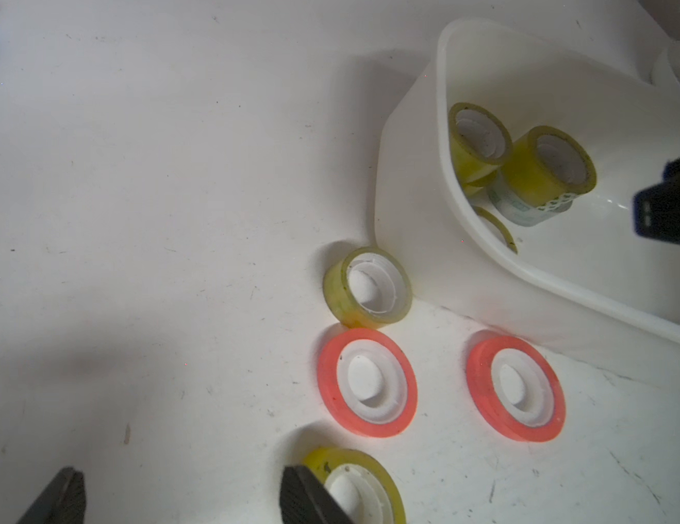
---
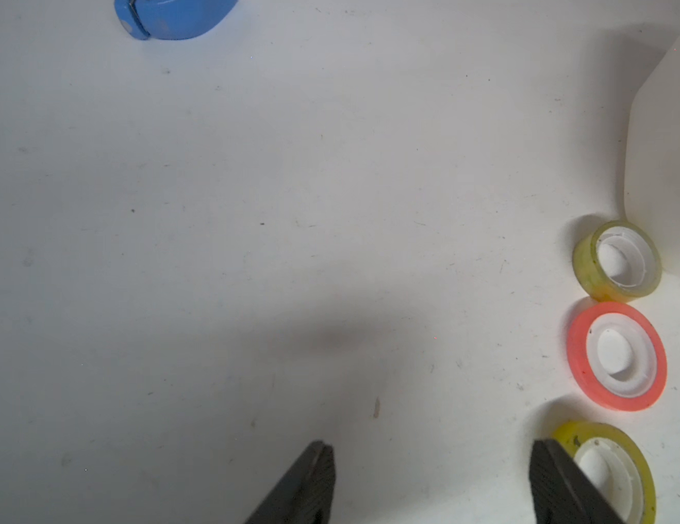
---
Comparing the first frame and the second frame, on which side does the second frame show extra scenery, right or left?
left
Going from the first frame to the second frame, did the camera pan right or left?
left
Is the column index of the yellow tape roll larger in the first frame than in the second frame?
no
